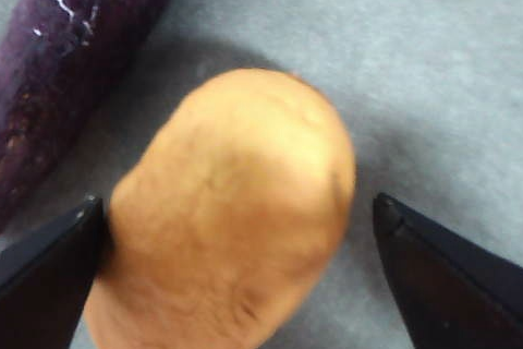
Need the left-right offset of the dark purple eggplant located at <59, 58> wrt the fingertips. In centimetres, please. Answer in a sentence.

The left-right offset of the dark purple eggplant located at <59, 58> with respect to the end effector is 6.0 centimetres to the left.

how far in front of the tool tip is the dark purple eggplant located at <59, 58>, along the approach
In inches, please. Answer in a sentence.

Counting only the direction the gripper points, the dark purple eggplant located at <59, 58> is ahead of the jaw tips by 1.8 inches.

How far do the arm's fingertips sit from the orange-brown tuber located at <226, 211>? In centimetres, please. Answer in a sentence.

From the end effector fingertips to the orange-brown tuber located at <226, 211> it is 2.1 centimetres.

